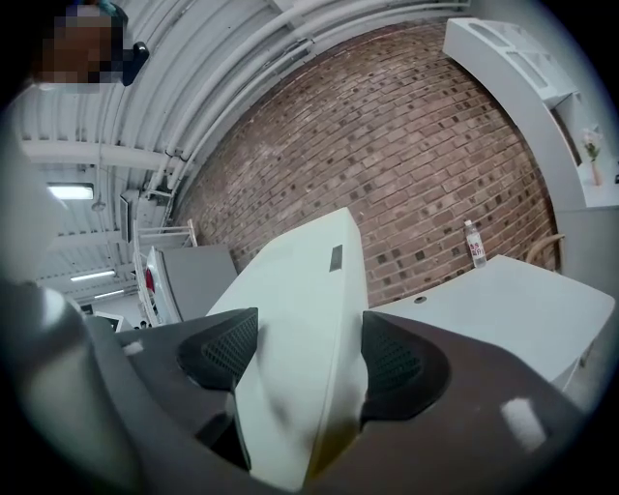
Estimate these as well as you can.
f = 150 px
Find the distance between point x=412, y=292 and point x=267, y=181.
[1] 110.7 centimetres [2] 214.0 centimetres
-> 1
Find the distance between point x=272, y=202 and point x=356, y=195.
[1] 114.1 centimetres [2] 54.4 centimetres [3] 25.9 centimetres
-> 2
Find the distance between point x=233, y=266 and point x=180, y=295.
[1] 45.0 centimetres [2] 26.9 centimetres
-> 1
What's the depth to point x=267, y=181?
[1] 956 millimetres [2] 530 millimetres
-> 1
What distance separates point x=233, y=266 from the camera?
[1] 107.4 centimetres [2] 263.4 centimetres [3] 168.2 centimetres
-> 1
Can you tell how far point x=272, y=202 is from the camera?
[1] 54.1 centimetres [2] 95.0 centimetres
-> 2
